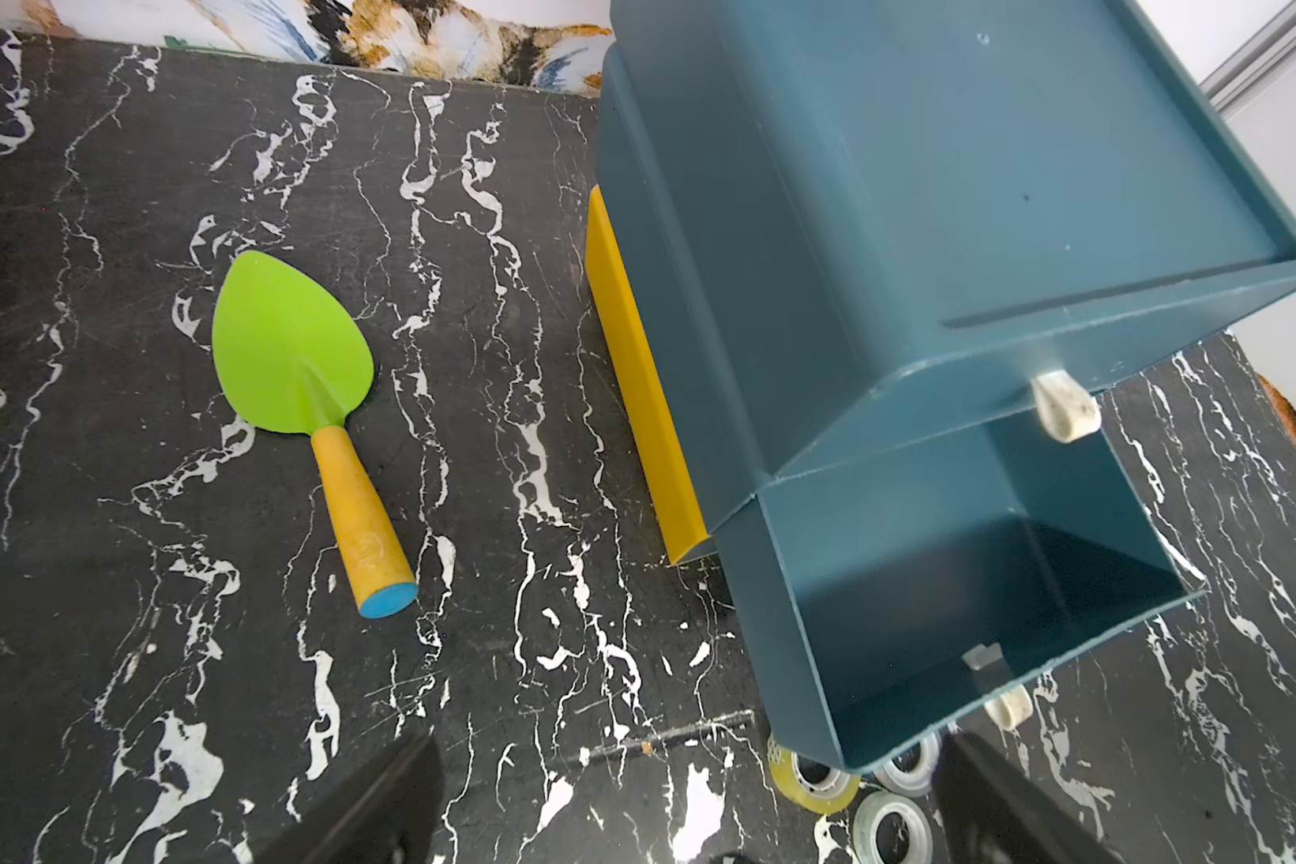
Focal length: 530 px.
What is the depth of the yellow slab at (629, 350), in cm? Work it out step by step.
Real size ≈ 19.7 cm
Edges: (589, 215), (690, 552)
Apparent size = √((690 - 589)² + (552 - 215)²) = 352 px
Distance = focal length × real size / apparent size = 530 × 19.7 / 352 = 29.7 cm
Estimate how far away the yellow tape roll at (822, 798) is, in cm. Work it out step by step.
Real size ≈ 4.6 cm
Edges: (767, 763), (850, 802)
Apparent size = √((850 - 767)² + (802 - 763)²) = 92 px
Distance = focal length × real size / apparent size = 530 × 4.6 / 92 = 26.5 cm
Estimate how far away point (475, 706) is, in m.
0.267
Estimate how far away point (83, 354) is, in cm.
27.5
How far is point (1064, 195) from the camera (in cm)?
15.7
